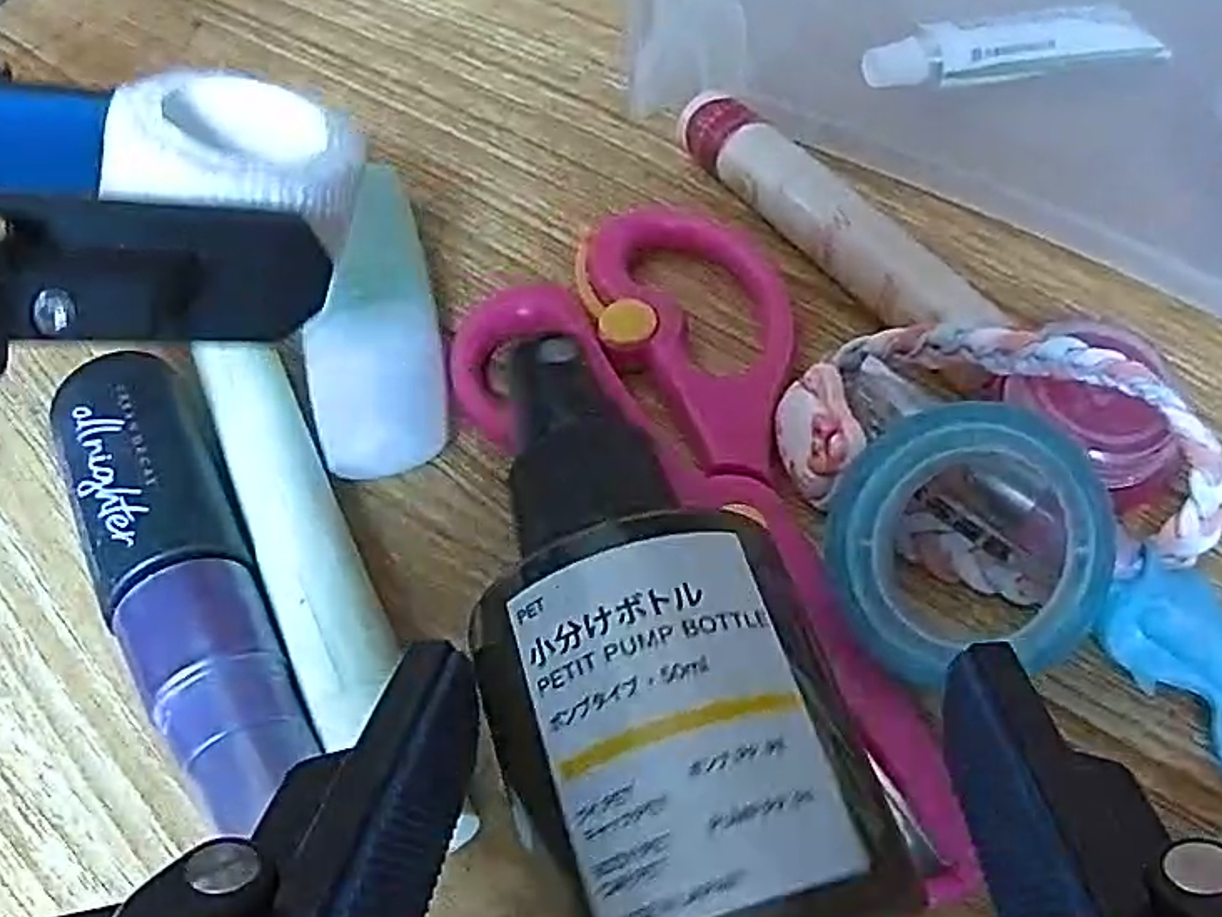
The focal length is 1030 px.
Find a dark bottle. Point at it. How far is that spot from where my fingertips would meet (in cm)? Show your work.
Where the fingertips would meet: pixel (711, 699), depth: about 12.9 cm
Dark bottle: pixel (671, 725), depth: about 10.0 cm
Forward = object depth - fingertip depth = 10.0 - 12.9 = -2.9 cm
Right of the fingertips: about -0.4 cm
Down from the fingertips: about -0.5 cm
Total distance = sqrt(forward^2 + right^2 + down^2) = sqrt((-2.9)^2 + (-0.4)^2 + (-0.5)^2) = 3.0 cm
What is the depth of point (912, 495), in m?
0.140
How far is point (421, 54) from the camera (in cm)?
24.6
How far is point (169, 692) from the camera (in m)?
0.122
